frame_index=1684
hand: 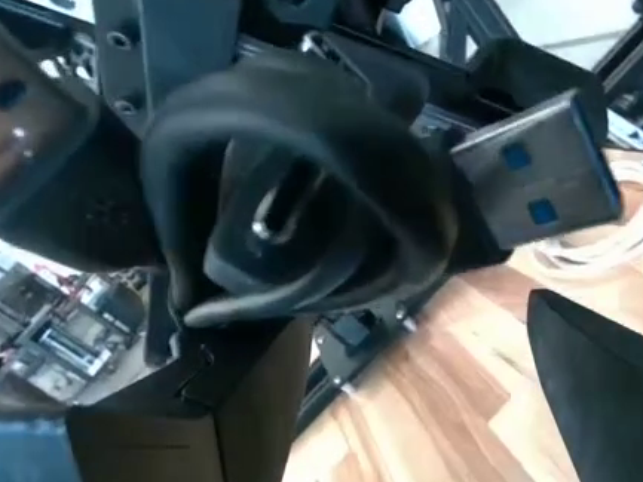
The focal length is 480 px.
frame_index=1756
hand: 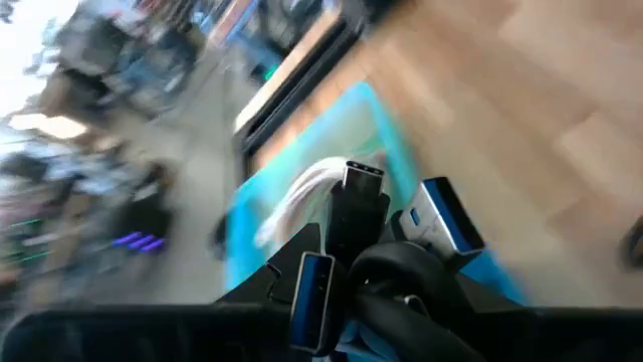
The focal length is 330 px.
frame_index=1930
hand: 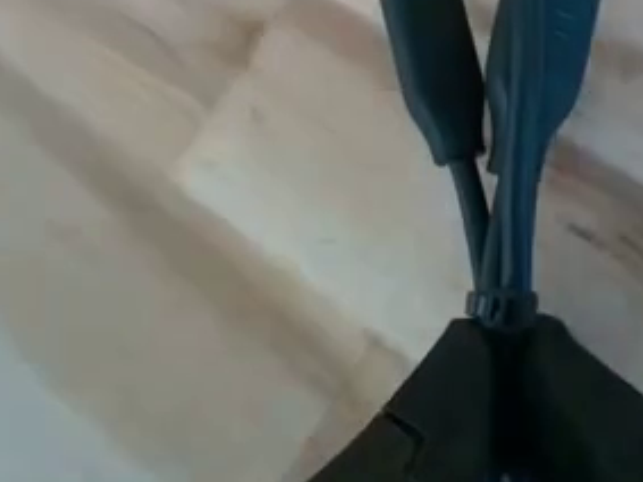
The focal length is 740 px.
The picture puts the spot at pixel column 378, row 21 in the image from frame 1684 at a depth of 12.9 centimeters.
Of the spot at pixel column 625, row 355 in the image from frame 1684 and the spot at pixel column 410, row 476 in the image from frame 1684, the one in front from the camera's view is the spot at pixel column 625, row 355 in the image from frame 1684.
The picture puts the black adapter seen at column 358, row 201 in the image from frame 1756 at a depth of 9.8 centimeters.
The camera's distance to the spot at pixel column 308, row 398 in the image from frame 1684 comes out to 63.0 centimeters.
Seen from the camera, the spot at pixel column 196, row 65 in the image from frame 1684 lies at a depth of 11.1 centimeters.
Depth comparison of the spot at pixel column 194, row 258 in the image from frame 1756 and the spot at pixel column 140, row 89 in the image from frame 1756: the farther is the spot at pixel column 140, row 89 in the image from frame 1756.
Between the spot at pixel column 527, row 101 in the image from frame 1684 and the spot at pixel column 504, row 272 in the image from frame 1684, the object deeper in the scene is the spot at pixel column 504, row 272 in the image from frame 1684.
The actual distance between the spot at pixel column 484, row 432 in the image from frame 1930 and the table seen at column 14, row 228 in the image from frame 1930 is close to 11.6 centimeters.
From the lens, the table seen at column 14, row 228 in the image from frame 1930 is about 15.6 centimeters away.
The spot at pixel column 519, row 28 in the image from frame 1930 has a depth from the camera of 9.7 centimeters.
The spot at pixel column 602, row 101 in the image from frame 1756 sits 24.5 centimeters from the camera.
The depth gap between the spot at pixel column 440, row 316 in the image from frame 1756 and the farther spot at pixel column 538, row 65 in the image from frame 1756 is 23.6 centimeters.
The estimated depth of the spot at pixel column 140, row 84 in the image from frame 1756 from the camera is 514.4 centimeters.
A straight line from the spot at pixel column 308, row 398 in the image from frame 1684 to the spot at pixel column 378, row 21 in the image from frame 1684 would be 56.6 centimeters long.
